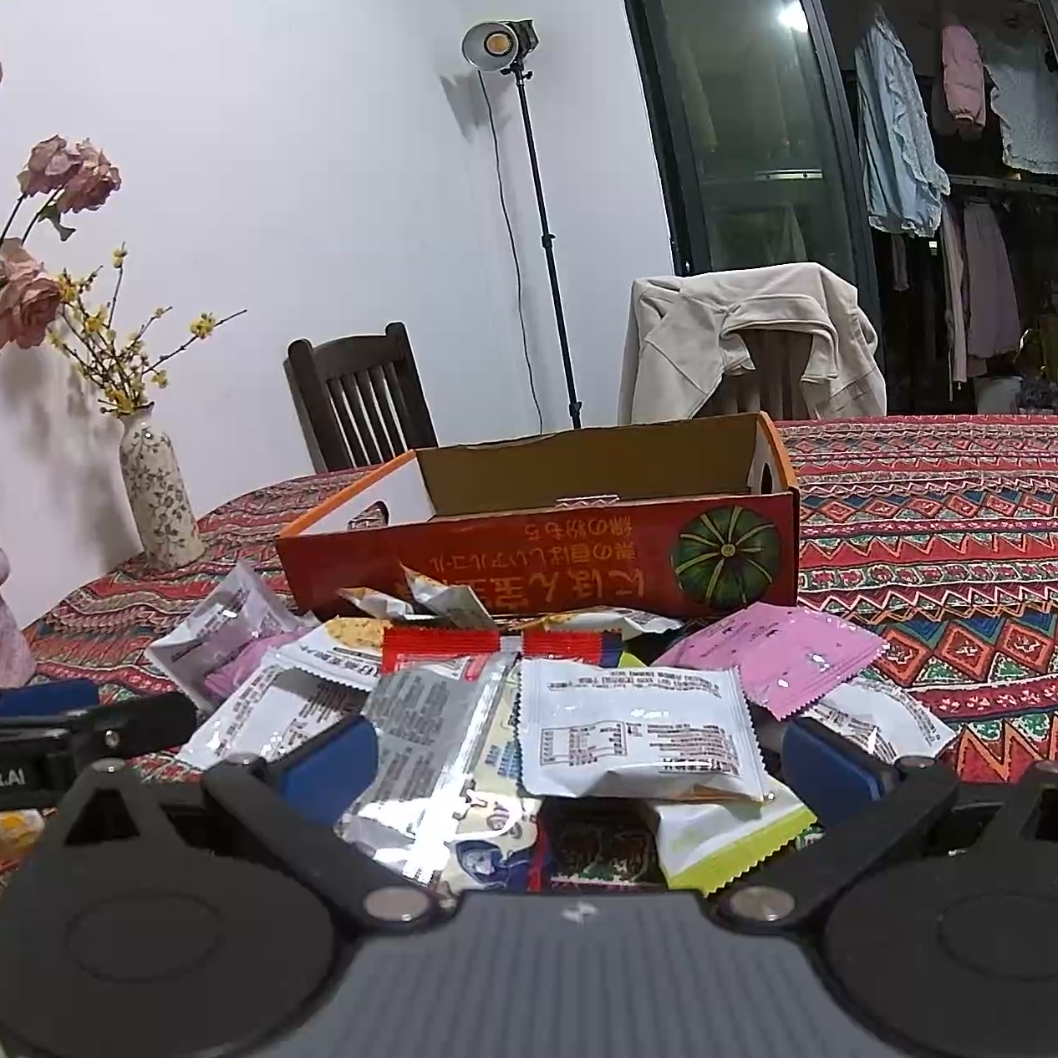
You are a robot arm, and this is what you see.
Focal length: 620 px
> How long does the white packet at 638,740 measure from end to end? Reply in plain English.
It's about 8.2 cm long.
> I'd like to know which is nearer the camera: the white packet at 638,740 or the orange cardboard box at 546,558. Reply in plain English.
Should be the white packet.
